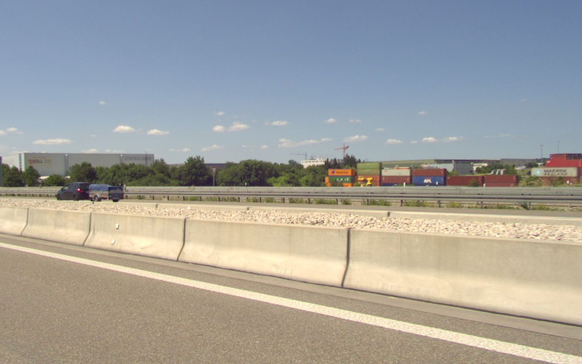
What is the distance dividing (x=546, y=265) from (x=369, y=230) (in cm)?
203

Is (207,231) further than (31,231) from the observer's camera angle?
No

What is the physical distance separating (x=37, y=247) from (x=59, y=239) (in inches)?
39.1

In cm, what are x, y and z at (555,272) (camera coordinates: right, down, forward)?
(278, 93, 517)

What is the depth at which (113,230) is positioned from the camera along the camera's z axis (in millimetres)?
9874

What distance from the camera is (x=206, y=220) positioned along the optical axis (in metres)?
8.16

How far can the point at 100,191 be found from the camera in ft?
105

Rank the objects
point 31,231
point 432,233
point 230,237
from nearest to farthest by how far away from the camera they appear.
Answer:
point 432,233 < point 230,237 < point 31,231

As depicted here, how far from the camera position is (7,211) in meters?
13.3

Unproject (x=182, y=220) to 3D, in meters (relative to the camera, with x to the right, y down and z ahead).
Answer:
(-2.12, 0.72, 8.54)

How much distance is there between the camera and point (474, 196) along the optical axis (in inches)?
918

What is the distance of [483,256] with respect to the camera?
5.55 metres

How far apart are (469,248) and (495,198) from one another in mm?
18707

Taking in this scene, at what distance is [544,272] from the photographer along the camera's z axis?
5212mm

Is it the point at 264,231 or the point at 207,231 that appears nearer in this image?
the point at 264,231

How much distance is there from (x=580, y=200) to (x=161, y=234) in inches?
755

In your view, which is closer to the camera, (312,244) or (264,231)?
(312,244)

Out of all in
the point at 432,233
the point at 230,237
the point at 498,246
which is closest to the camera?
the point at 498,246

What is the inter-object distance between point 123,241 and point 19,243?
3286mm

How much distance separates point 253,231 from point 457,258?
3165 mm

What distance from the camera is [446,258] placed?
5.78 metres

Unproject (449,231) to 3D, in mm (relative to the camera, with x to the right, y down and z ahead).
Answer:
(1972, 600, 5952)

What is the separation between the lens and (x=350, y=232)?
652 centimetres
